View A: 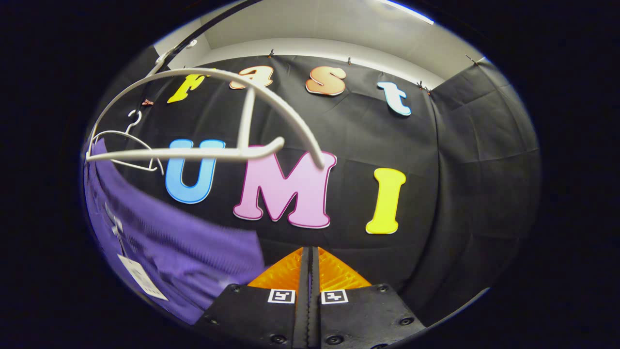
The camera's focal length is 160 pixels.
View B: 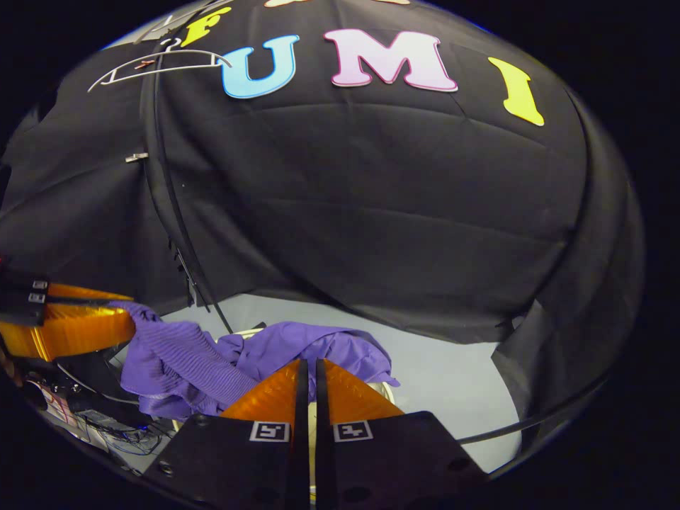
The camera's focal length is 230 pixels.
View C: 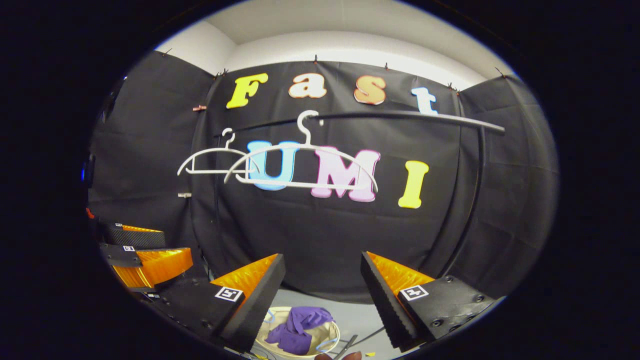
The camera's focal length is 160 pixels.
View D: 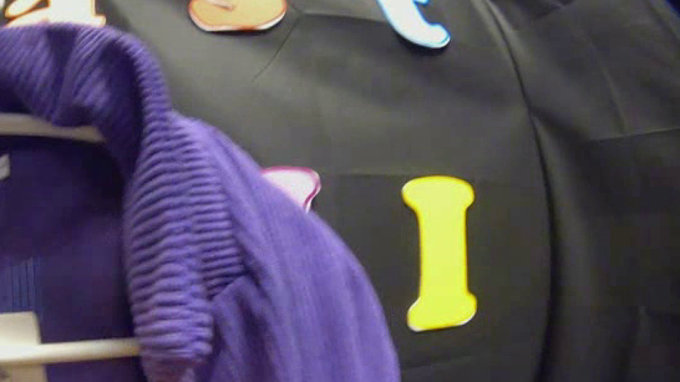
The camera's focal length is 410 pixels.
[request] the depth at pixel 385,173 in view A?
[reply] 589 millimeters
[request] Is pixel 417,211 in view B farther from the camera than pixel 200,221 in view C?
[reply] No
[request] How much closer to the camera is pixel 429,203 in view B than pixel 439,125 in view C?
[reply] 155 millimeters
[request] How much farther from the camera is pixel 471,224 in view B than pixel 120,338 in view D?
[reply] 508 millimeters
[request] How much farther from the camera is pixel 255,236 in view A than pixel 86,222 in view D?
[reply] 388 millimeters
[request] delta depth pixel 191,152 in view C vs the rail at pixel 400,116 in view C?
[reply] 575 millimeters
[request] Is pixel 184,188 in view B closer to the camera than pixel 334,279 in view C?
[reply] Yes
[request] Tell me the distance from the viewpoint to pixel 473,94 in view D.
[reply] 882 millimeters
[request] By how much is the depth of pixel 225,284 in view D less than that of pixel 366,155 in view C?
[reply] 719 millimeters
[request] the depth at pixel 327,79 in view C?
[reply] 801 millimeters
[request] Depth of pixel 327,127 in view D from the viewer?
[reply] 713 millimeters
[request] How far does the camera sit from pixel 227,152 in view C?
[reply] 846 millimeters
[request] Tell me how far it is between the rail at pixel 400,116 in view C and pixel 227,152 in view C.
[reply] 938 millimeters
